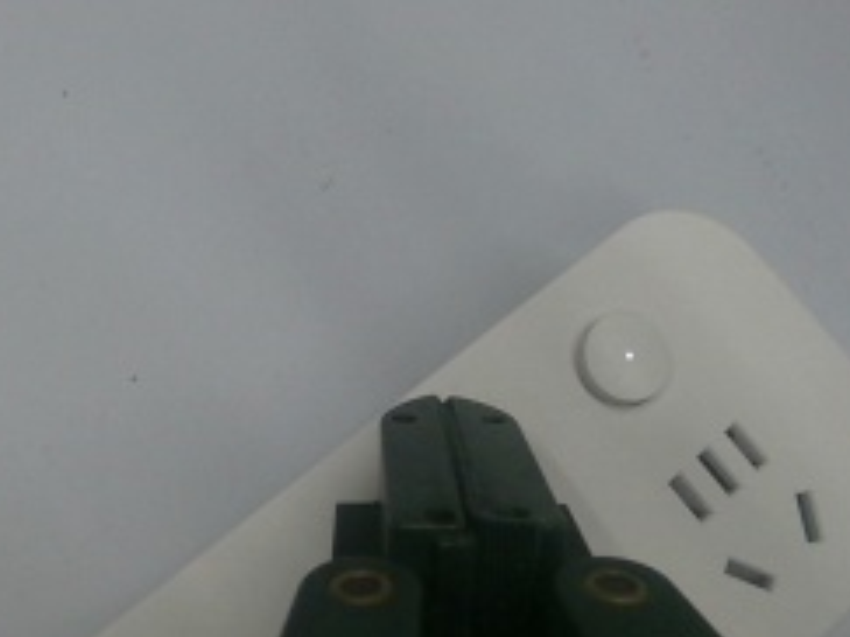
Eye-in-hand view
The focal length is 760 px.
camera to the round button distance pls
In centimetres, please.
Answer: Approx. 12.2 cm.
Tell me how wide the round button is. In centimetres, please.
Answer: Approx. 1.5 cm.
